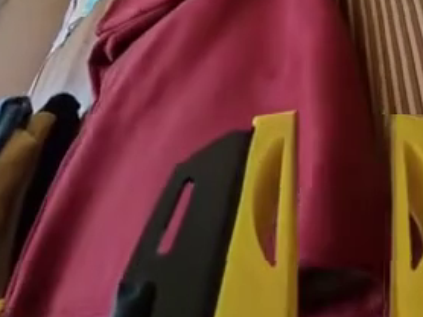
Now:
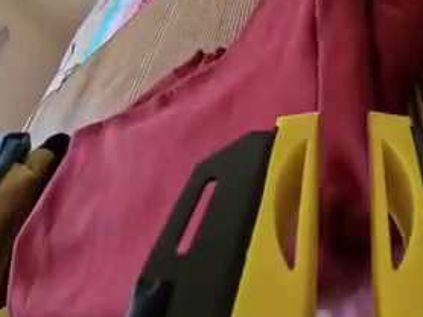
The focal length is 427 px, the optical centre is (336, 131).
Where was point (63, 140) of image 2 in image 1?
[65, 100]
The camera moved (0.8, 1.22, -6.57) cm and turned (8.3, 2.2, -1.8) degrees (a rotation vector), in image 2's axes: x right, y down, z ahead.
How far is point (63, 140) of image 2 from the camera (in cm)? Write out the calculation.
Match in image 1: (65, 100)
Lens distortion: too large to triangulate
Depth by eye: about 84.2 cm
